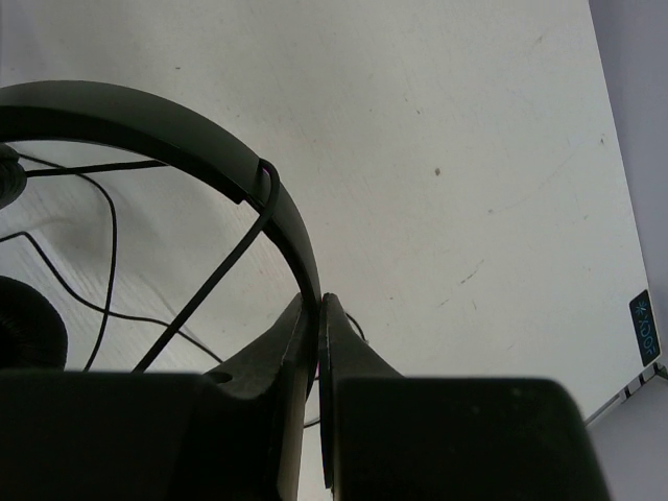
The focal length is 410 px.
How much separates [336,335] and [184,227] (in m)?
0.242

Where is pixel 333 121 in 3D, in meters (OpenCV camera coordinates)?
(-0.001, -0.110, 0.331)

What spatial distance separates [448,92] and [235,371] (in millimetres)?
349

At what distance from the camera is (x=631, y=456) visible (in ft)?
1.715

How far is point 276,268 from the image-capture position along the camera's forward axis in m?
0.340

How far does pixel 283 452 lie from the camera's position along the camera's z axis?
2.40 inches

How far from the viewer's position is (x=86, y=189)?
28.2 cm

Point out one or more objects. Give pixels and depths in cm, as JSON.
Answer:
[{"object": "headband", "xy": [158, 119], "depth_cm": 9.9}]

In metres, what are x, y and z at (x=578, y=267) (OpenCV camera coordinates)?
(0.277, 0.012, 0.459)

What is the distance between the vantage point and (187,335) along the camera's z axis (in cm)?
32.6

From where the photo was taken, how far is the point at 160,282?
31.1 cm

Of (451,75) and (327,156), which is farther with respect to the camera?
(451,75)

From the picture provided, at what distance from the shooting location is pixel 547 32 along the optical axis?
381 millimetres

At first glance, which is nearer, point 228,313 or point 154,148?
point 154,148

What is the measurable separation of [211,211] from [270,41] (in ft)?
0.443

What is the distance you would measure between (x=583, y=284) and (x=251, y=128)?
0.406 m

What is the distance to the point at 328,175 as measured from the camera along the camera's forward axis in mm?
339

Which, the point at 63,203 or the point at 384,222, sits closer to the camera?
the point at 63,203
